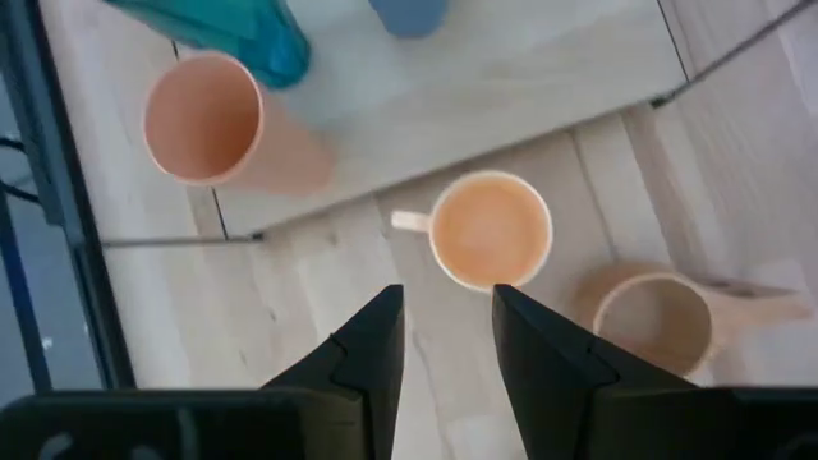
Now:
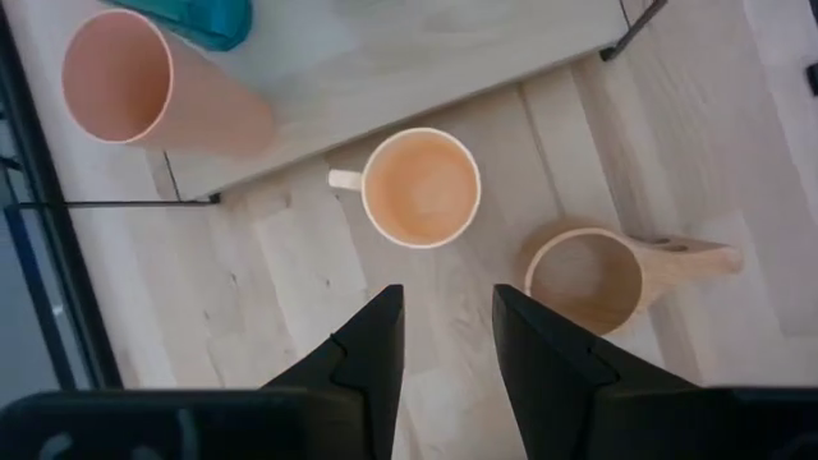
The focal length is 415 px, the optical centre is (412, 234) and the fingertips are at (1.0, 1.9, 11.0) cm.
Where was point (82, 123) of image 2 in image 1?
[160, 162]
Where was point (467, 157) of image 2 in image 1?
[538, 200]
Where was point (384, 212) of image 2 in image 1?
[450, 253]
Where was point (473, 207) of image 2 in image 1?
[546, 251]
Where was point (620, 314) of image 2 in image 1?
[689, 360]
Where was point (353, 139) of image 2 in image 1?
[410, 179]
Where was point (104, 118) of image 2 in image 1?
[181, 158]
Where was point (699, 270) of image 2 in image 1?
[770, 316]
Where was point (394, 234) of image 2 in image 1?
[460, 275]
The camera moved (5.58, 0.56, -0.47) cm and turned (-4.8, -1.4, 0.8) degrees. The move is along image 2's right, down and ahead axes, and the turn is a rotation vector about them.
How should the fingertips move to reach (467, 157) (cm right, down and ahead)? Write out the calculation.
Match in image 1: (538, 200)
Lens distortion: small
With the camera's turn undone = (538, 200) rotated by (4.8, 1.4, -0.8) degrees = (550, 162)
Parallax in x = 550 - 467 = 83 px
Pixels from centre = 550 - 412 = 138 px
Depth = (focal length × move right - pixels from centre × move ahead) / parallax = (415 × 5.58 - 138 × (-0.47)) / 83 = (2315.7 - (-64.86)) / 83 = 2380.56 / 83 = 28.7 cm
Right of the camera = (x - centre x) × depth / focal length = (467 - 412) × 28.7 / 415 = 3.8 cm
Down from the camera = (y - centre y) × depth / focal length = (157 - 234) × 28.7 / 415 = -5.3 cm
Offset = (right, down, depth) - fingertips = (3.8, -5.3, 28.7) - (1.0, 1.9, 11.0) = (2.8, -7.2, 17.7) cm
Between the fingers? no
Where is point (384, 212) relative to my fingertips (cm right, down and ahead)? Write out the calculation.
Match in image 1: (450, 253)
Lens distortion: small
With the camera's turn undone = (450, 253) rotated by (4.8, 1.4, -0.8) degrees = (460, 218)
Parallax in x = 460 - 384 = 76 px
Pixels from centre = 460 - 412 = 48 px
Depth = (focal length × move right - pixels from centre × move ahead) / parallax = (415 × 5.58 - 48 × (-0.47)) / 76 = (2315.7 - (-22.56)) / 76 = 2338.26 / 76 = 30.8 cm
Right of the camera = (x - centre x) × depth / focal length = (384 - 412) × 30.8 / 415 = -2.1 cm
Down from the camera = (y - centre y) × depth / focal length = (212 - 234) × 30.8 / 415 = -1.6 cm
Offset = (right, down, depth) - fingertips = (-2.1, -1.6, 30.8) - (1.0, 1.9, 11.0) = (-3.1, -3.5, 19.8) cm
Between the fingers? no
